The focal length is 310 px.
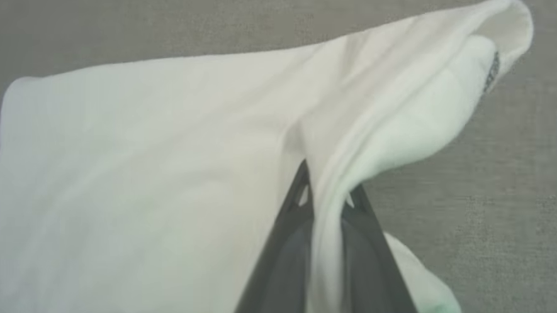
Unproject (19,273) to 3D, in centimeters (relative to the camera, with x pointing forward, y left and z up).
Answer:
(23.4, 17.9, -8.1)

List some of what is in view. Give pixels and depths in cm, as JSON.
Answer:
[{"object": "fabric", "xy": [175, 164], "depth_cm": 21.2}]

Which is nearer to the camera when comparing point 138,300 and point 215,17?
point 138,300

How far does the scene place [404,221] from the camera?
0.568ft

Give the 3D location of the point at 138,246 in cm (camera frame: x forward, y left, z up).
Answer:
(20.6, 8.6, -5.5)

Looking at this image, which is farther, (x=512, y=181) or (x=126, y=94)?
(x=126, y=94)

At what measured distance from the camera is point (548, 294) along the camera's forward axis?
0.479 feet

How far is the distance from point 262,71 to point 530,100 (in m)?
0.17

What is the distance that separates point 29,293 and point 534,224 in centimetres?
31.8

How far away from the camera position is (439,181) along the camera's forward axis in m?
0.17

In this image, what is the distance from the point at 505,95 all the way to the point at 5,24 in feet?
1.55

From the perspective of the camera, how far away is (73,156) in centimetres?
23.7

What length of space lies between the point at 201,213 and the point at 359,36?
0.15 m

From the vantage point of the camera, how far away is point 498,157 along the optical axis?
0.542 ft

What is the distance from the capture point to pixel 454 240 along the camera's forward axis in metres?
0.16

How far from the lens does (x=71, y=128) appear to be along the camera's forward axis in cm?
24.3

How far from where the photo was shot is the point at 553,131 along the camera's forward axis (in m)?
0.16

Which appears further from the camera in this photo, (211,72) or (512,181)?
(211,72)
